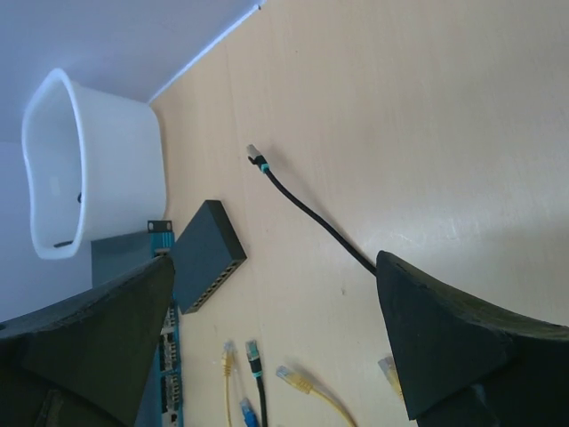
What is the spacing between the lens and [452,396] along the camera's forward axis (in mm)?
81

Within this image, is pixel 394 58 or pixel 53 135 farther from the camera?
pixel 53 135

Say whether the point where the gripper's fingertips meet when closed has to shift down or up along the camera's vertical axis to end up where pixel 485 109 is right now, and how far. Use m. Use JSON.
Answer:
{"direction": "up", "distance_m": 0.101}

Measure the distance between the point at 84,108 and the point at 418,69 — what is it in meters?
0.442

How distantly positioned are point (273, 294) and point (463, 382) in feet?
1.195

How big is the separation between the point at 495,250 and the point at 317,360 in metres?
0.216

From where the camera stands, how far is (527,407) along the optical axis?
0.059 meters

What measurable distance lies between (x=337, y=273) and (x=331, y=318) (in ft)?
0.159

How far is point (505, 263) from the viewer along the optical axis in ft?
0.851

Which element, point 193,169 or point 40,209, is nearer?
point 193,169

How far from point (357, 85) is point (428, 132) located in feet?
0.300

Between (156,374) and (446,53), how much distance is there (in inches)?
22.65

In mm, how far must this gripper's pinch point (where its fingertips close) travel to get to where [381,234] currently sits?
205

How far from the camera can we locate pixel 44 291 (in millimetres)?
754

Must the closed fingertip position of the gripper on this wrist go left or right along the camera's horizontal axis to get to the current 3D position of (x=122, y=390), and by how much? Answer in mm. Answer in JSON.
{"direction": "left", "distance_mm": 43}

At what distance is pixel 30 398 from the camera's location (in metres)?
0.067

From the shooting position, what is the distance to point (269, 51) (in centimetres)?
43.9

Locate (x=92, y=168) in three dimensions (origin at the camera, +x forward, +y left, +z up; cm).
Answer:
(48.5, 27.0, 6.6)

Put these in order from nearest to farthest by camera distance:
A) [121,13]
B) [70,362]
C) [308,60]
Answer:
[70,362]
[308,60]
[121,13]

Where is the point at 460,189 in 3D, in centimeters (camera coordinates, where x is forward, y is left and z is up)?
(28.2, -14.0, 2.2)

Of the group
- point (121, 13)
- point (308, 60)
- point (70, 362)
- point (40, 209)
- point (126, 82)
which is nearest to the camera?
point (70, 362)

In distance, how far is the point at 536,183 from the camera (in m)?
0.247

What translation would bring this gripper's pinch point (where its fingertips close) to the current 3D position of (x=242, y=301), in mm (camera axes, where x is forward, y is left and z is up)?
(322, 54, -95)

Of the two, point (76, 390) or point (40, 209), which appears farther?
point (40, 209)

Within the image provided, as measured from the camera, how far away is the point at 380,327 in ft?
1.085

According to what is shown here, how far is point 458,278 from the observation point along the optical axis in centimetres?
28.3

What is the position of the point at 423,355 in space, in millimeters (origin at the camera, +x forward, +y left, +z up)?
(98, -39, -39)
